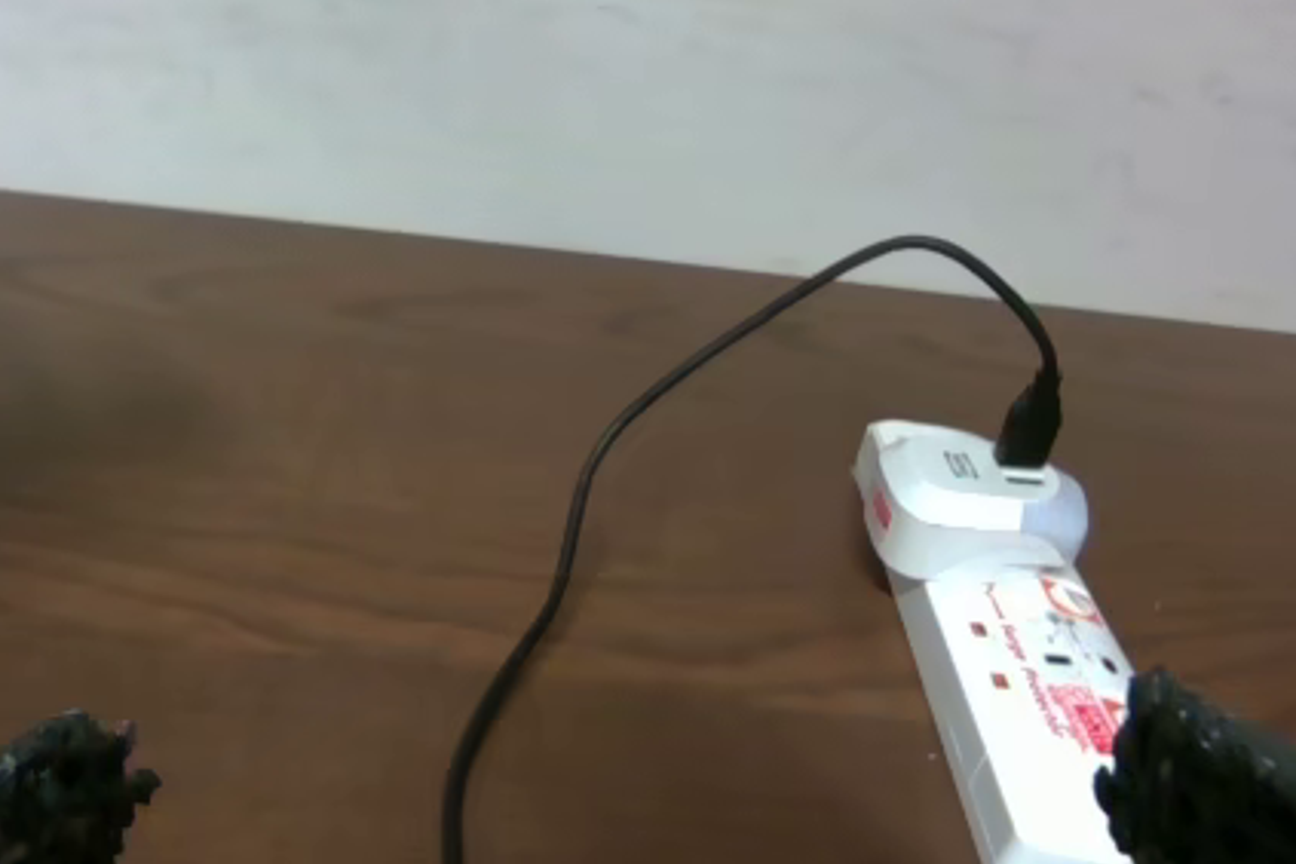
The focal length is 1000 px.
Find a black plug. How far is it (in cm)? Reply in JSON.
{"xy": [1030, 427], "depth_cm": 37.2}
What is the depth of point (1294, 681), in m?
0.349
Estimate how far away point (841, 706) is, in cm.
31.9
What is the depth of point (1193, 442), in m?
0.484
